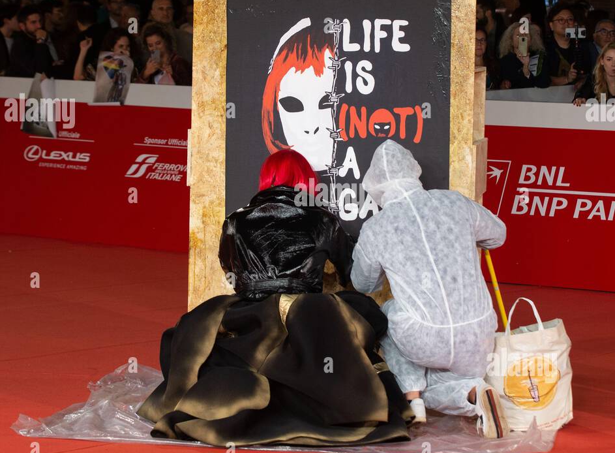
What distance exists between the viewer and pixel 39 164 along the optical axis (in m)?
11.6

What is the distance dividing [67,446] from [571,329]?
149 inches

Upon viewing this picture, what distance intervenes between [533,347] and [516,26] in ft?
19.0

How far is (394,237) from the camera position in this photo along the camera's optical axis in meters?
5.69

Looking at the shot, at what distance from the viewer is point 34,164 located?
11.7 metres

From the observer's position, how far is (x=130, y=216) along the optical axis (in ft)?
36.5

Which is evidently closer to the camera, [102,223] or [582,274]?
[582,274]

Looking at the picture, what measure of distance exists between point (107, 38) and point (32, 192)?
1586 mm

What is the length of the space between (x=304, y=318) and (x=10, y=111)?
7060 mm

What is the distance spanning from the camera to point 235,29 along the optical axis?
636cm

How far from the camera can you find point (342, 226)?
621 centimetres

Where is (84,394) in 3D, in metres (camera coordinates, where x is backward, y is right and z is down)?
(-6.42, -1.14, 0.85)

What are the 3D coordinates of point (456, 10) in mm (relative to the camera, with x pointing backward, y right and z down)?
(-6152, 733, -1058)

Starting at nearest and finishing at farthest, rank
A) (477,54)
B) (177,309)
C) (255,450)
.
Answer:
(255,450), (177,309), (477,54)

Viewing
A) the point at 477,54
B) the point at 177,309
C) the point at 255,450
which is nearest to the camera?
the point at 255,450

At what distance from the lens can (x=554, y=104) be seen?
31.2 ft

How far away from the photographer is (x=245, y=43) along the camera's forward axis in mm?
6362

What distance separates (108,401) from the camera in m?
6.10

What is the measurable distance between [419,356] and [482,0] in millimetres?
7531

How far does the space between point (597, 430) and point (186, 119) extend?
5.94 m

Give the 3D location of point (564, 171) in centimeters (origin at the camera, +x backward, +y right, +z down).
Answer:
(-940, 193, -41)

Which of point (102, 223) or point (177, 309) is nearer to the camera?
point (177, 309)
